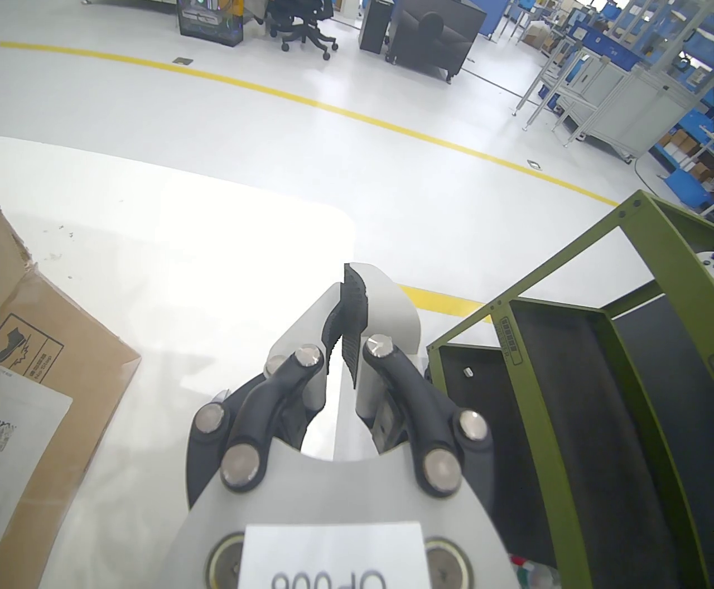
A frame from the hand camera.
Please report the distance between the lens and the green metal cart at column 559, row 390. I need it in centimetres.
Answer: 56.7
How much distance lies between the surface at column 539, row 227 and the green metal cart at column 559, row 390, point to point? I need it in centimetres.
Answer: 153.0
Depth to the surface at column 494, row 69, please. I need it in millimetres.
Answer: 3441
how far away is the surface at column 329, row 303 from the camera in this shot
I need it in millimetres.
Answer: 117
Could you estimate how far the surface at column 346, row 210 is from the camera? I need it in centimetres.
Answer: 135.6
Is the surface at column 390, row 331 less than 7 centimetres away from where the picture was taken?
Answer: no
